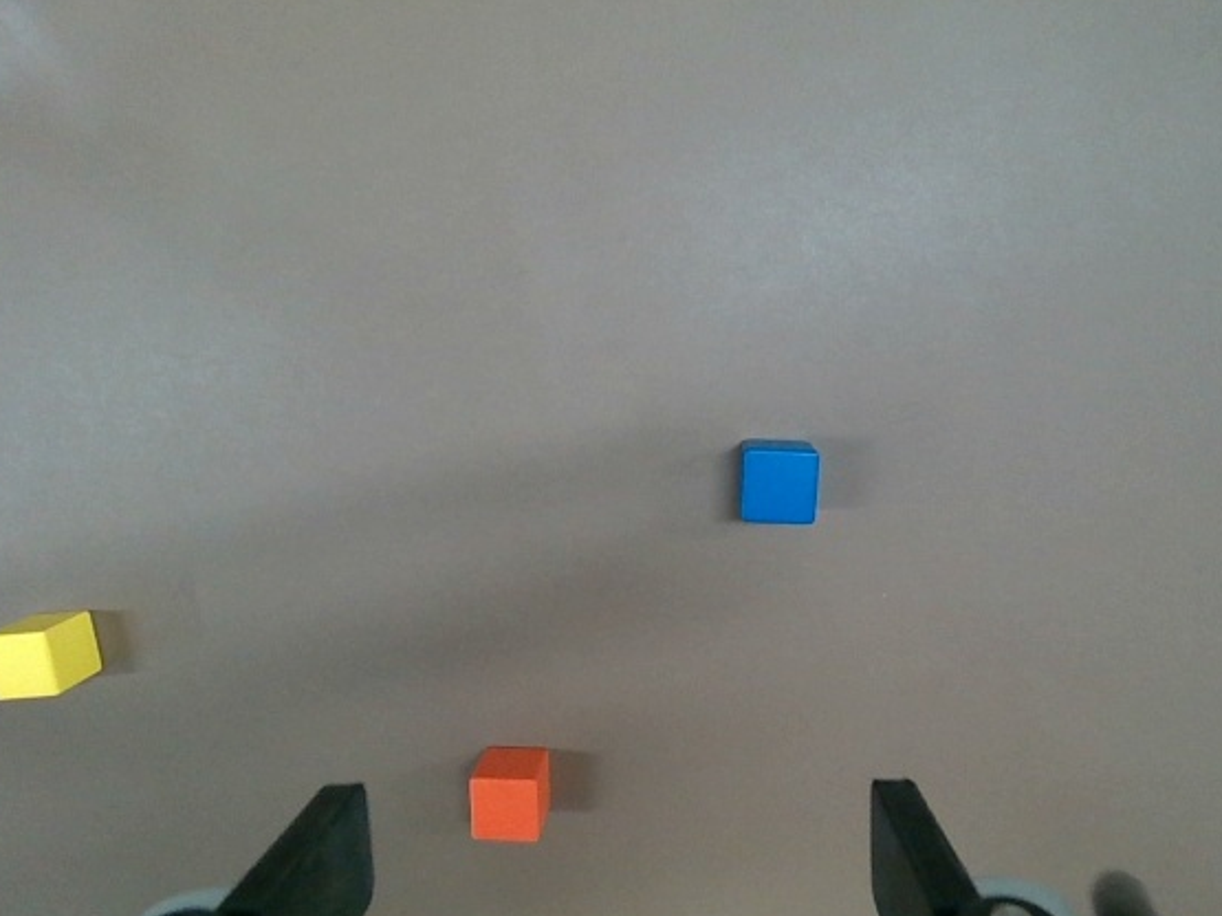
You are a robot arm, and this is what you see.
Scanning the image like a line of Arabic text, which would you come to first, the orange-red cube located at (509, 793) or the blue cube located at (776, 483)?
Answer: the blue cube
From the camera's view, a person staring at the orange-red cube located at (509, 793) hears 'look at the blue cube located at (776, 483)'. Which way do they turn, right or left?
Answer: right
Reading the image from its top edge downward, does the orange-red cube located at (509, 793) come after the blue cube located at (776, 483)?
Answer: yes
